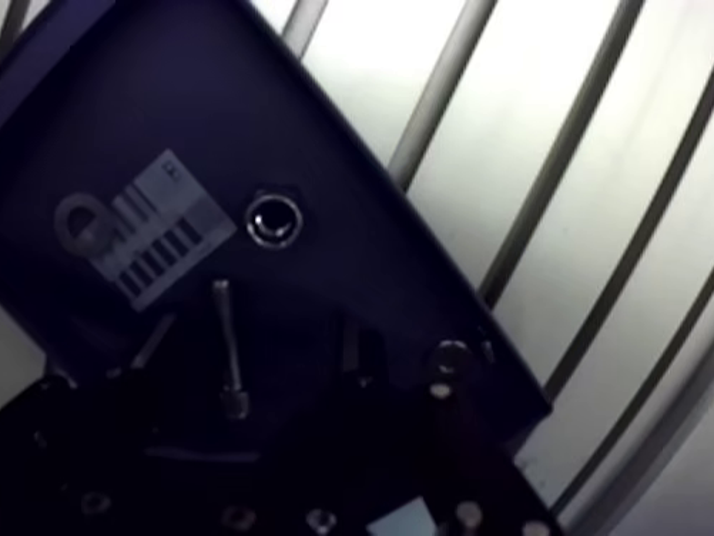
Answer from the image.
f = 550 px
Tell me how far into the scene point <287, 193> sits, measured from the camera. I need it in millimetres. 166
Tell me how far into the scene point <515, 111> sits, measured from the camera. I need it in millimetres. 175
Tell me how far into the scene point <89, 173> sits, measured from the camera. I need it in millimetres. 167
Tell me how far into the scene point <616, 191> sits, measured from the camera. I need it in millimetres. 188
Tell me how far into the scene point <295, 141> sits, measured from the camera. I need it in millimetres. 169
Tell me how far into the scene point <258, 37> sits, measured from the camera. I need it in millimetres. 157
